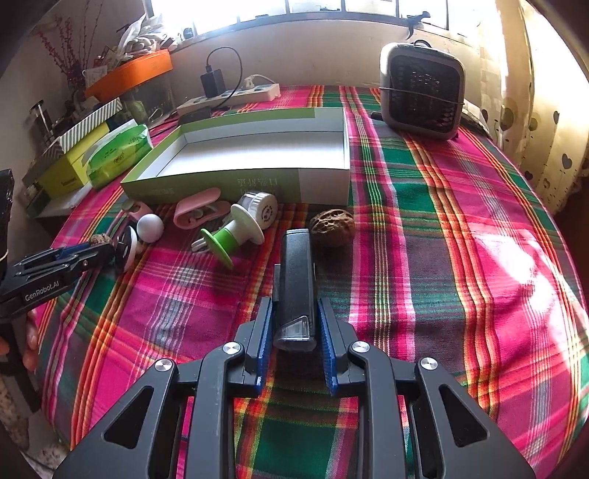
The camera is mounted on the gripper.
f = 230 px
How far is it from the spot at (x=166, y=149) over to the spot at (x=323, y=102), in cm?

29.1 cm

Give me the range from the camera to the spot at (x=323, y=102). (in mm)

365 mm

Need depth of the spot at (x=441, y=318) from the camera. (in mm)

110 mm

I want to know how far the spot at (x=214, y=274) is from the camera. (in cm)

15.2 cm

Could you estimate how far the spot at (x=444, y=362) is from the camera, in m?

0.096 m

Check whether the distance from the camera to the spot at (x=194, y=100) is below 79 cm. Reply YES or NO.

YES

